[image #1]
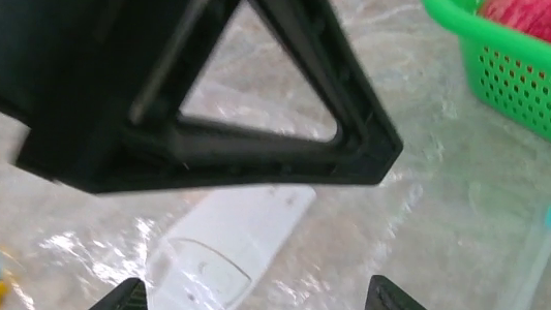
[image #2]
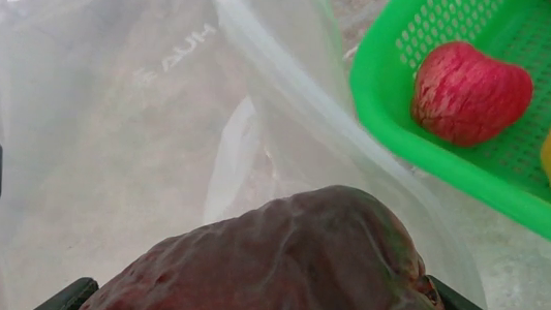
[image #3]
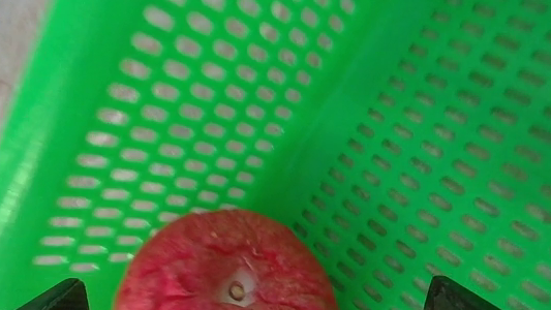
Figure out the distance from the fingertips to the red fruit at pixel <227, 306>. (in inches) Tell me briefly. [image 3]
My estimate: 0.6 in.

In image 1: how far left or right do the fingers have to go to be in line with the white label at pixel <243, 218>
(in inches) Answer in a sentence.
That's 0.3 in to the left.

